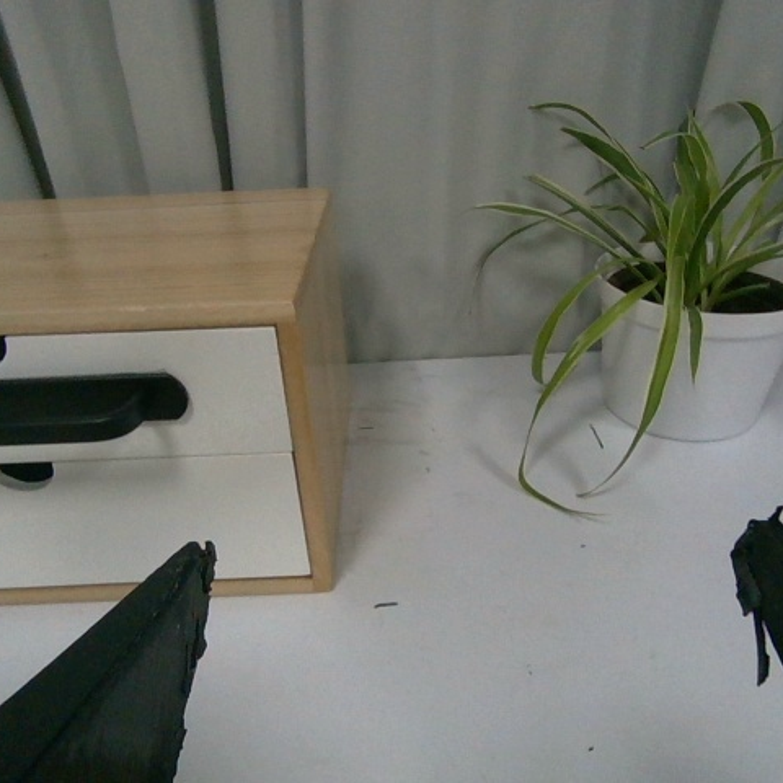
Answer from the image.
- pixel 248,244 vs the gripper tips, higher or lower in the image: Higher.
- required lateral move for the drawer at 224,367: Left.
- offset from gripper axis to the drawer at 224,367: Left by 0.100 meters; down by 0.089 meters.
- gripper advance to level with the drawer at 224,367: 0.231 meters.
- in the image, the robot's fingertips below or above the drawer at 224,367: Below.
